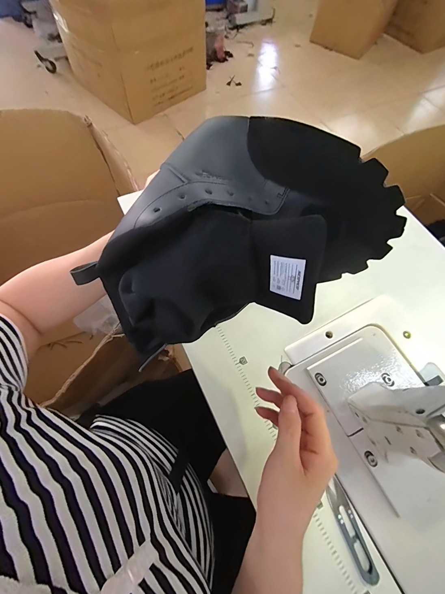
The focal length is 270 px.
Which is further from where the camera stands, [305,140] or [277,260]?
[305,140]

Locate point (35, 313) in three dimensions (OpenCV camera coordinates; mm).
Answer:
(-247, 22, 360)

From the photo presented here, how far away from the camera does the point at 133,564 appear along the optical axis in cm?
20.1

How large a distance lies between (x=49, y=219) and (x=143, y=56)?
115.1 cm

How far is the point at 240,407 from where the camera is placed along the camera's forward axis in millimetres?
391

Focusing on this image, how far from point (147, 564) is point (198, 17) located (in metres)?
2.258

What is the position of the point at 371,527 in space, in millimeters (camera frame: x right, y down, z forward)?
(184, 284, 336)

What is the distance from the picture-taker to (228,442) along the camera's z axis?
36.9cm

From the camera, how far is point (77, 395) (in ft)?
1.623

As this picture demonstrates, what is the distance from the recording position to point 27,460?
0.198 metres

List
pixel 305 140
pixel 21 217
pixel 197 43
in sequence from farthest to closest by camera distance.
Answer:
pixel 197 43 → pixel 21 217 → pixel 305 140

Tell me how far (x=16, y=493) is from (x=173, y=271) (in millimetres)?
183

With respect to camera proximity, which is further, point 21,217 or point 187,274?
point 21,217

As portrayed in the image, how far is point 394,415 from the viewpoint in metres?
0.280

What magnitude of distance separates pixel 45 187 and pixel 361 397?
1.163m

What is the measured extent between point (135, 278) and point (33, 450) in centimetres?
15.1

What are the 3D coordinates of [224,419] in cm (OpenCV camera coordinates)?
(0.3, 17.1, 38.2)

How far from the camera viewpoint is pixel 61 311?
1.213 feet

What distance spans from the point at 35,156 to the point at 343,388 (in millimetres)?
1106

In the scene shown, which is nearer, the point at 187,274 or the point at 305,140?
the point at 187,274

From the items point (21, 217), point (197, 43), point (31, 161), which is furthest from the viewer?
point (197, 43)

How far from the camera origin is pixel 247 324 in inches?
17.52

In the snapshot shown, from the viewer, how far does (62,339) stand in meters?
1.157
